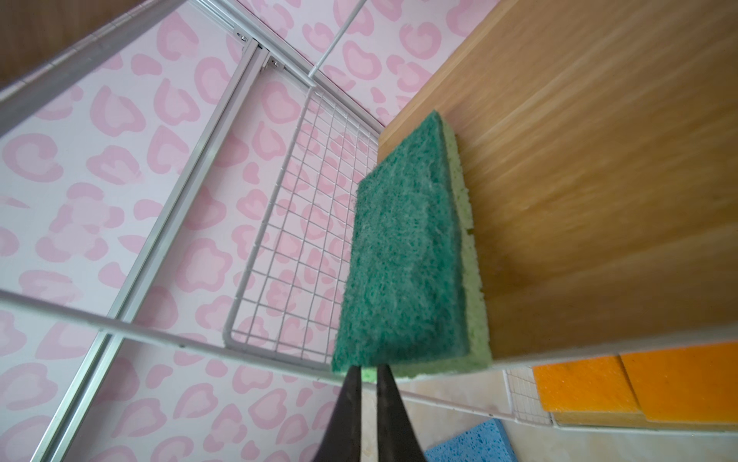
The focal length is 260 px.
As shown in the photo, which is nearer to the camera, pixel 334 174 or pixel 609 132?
pixel 609 132

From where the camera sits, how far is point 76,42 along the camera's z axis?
0.108 metres

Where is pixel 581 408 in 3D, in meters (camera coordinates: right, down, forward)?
(0.185, 0.142, 0.222)

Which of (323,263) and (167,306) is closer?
(167,306)

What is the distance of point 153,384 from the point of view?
1.370 feet

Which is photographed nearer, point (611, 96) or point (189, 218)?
point (611, 96)

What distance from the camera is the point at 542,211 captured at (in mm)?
87

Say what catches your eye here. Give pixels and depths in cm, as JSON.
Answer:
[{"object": "green sponge", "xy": [398, 260], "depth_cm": 11.1}]

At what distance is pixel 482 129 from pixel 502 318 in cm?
8.7

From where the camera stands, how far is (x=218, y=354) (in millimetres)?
98

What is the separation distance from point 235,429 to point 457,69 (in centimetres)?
62.4

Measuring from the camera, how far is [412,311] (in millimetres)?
95

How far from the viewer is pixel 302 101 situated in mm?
517

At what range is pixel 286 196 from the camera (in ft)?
1.684

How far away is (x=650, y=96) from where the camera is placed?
0.075 m

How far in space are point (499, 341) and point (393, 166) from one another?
0.099 meters

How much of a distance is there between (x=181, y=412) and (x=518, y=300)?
22.58 inches

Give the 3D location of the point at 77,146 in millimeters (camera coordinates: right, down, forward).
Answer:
(-406, -113, 362)
